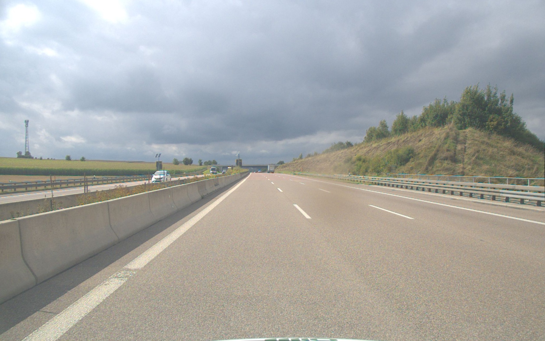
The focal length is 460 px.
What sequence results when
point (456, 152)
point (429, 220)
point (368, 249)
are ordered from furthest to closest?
point (456, 152)
point (429, 220)
point (368, 249)

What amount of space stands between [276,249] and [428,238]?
4.07 meters

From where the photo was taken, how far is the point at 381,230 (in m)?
12.0

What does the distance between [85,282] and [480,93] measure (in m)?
69.8

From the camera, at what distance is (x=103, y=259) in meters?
7.62

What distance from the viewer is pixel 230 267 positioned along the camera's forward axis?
7.25 m

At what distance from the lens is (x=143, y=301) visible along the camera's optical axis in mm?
5226

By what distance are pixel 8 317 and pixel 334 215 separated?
12217mm

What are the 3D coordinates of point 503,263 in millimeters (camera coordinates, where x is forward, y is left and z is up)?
(7919, -3915, -1582)

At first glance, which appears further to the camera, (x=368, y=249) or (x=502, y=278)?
(x=368, y=249)

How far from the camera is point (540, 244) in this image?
10.1 m

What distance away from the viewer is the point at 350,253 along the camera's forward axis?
872cm

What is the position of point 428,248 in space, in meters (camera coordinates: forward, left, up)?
(9.23, -3.05, -1.55)

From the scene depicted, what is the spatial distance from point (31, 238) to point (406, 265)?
18.8 ft

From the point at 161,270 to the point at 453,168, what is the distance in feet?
168

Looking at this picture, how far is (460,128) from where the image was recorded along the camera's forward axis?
65539 millimetres

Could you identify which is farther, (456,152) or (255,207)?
(456,152)

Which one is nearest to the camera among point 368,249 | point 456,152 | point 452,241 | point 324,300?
point 324,300

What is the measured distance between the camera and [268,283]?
6.21m

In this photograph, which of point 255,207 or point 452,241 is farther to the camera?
point 255,207

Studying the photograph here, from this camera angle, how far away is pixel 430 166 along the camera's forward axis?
54117mm

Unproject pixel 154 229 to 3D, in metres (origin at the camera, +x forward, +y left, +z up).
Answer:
(11.42, 3.04, -1.46)

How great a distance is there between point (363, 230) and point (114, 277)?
7.22 meters
